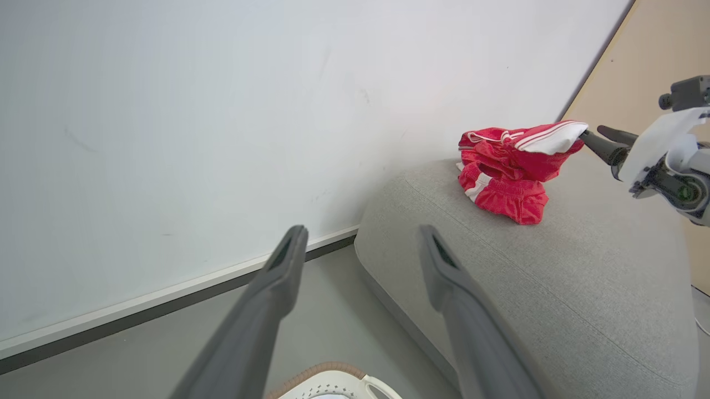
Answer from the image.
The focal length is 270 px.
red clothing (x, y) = <507, 177>
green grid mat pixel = No green grid mat in this image.
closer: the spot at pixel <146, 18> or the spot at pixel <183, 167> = The spot at pixel <146, 18>.
